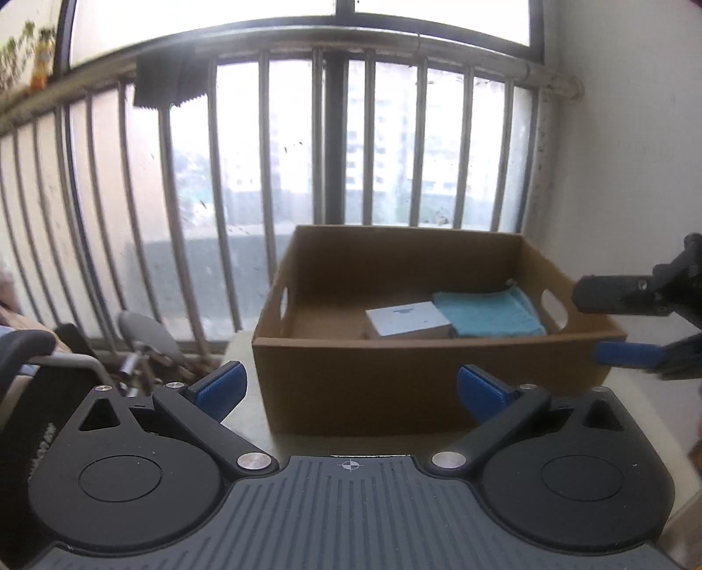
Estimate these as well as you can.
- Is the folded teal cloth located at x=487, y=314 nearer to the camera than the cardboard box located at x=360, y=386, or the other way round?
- the cardboard box
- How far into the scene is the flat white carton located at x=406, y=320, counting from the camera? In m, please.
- 0.42 metres
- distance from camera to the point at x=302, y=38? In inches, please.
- 21 inches
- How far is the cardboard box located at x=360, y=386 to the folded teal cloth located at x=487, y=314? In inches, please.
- 12 inches
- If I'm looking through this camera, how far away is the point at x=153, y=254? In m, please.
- 0.74 metres
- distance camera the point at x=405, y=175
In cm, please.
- 76 centimetres
